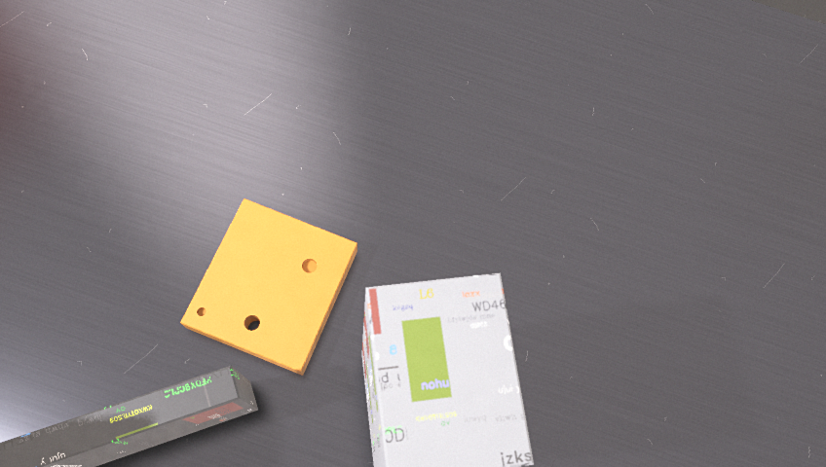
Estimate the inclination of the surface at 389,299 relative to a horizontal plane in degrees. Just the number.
0

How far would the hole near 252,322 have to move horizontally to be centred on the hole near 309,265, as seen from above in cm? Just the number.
4

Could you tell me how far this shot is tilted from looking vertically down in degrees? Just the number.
19

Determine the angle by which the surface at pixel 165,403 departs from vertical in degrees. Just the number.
90

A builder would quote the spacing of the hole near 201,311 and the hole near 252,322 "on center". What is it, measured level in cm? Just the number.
3

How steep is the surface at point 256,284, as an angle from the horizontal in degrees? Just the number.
0

